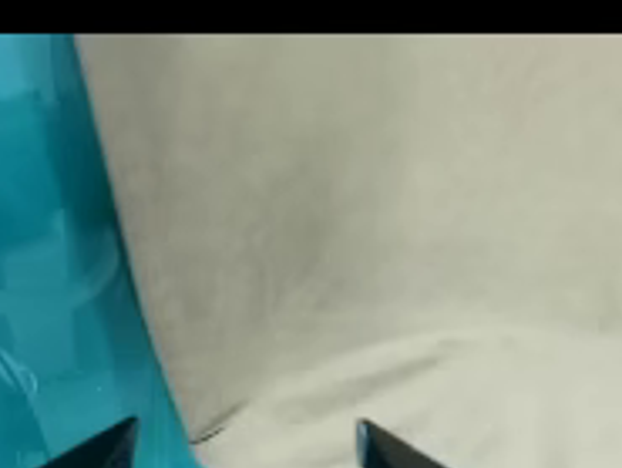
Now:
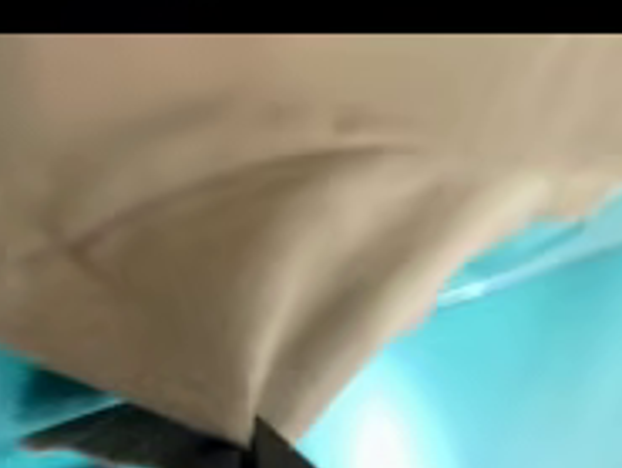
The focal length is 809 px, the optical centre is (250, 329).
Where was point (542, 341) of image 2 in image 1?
out of view
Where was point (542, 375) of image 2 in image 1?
out of view
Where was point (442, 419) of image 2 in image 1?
out of view
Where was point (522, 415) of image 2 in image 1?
out of view
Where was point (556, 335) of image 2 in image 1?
out of view
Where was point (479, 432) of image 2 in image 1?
out of view
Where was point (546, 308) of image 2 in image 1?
out of view
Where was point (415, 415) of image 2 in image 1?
out of view
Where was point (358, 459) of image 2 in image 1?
out of view
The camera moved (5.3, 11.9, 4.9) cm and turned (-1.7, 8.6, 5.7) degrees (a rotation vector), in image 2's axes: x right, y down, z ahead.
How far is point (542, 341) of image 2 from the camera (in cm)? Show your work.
Same point in image 1: out of view, so can't triangulate
Estimated depth ≈ 43.2 cm
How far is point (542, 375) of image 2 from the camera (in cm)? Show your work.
Same point in image 1: out of view, so can't triangulate
Estimated depth ≈ 44.2 cm
